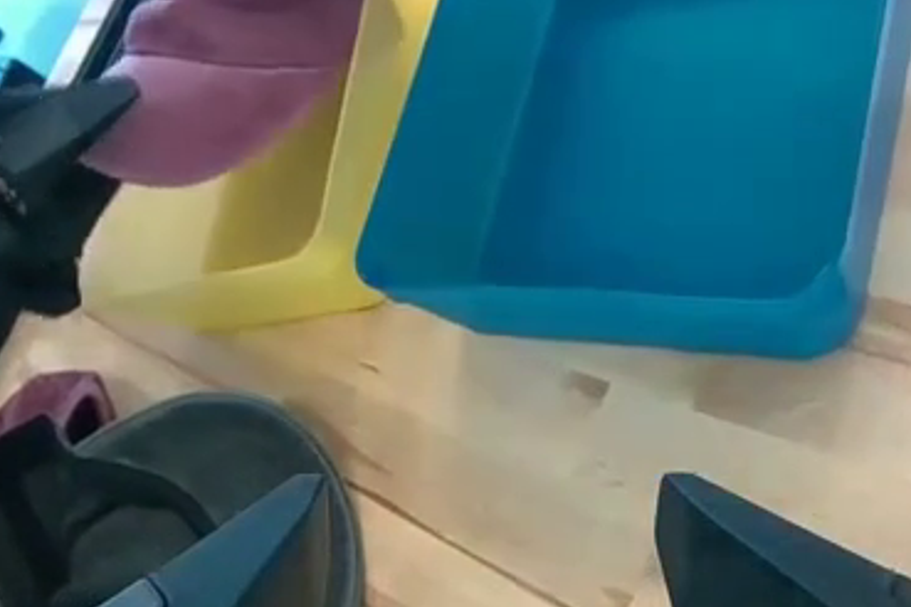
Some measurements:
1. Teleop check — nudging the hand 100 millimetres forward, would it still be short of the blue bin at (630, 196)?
yes
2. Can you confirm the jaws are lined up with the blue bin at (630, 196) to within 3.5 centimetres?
no
